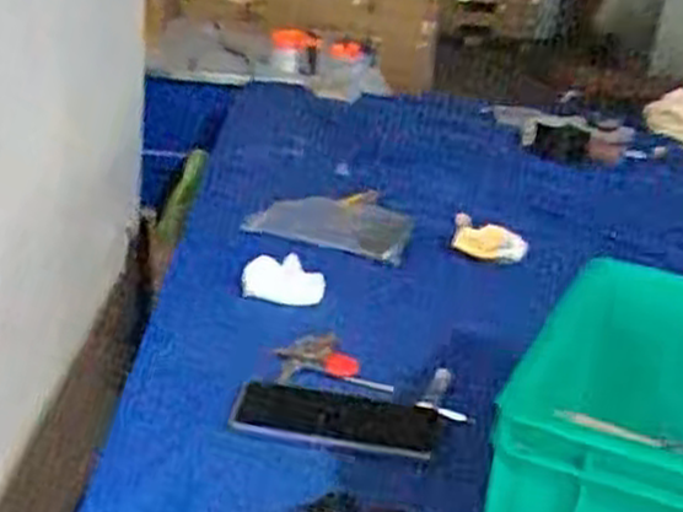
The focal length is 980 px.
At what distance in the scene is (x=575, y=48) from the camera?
1.920 m

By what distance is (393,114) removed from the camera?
193.5cm

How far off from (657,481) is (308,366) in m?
0.413

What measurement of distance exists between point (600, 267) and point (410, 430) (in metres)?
0.200

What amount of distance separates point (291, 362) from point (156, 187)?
3.830ft

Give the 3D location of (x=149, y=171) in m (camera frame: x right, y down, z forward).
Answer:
(-0.402, -0.177, 2.035)

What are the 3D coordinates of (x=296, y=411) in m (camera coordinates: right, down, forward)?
(-0.038, 0.131, 0.818)

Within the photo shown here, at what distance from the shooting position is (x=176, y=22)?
2838 millimetres

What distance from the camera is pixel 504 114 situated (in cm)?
180.2

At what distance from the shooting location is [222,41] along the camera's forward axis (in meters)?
2.554

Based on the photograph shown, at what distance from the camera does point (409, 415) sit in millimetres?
816

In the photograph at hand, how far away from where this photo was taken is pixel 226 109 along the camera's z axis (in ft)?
6.261

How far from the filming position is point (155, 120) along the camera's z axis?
202.4 cm

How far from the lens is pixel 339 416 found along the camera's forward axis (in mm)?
802

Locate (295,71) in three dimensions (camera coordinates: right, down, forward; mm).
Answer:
(-101, -396, 2120)

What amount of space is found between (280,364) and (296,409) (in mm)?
71
